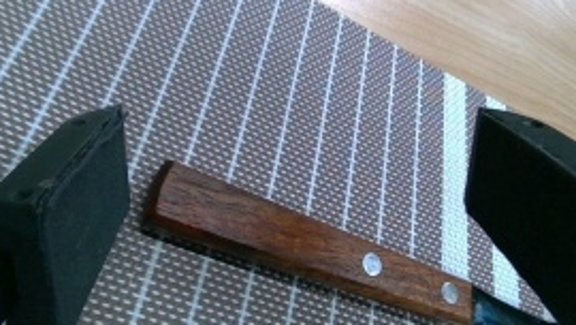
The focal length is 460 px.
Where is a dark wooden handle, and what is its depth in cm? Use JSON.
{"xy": [199, 210], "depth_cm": 11.2}
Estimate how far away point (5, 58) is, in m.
0.118
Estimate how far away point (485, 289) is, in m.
0.151
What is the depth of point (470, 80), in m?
0.195
